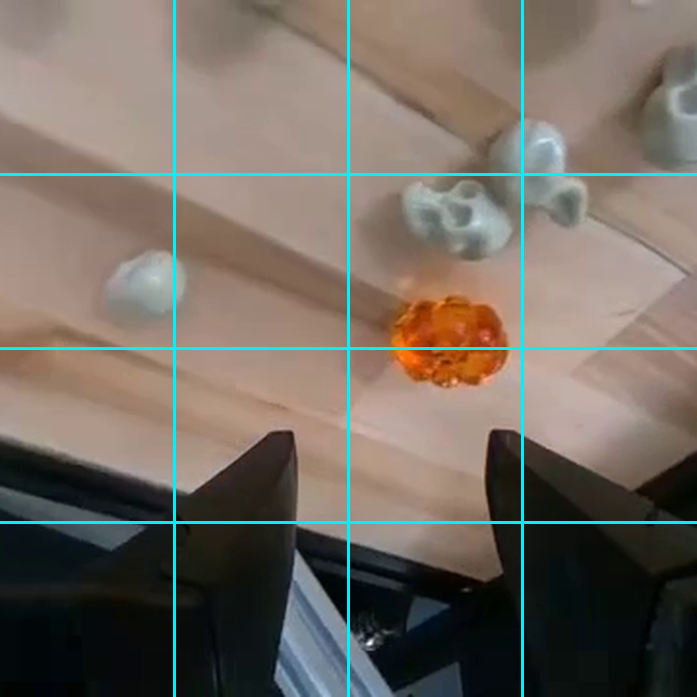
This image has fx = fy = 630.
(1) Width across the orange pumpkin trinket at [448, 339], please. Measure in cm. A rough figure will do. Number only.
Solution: 2
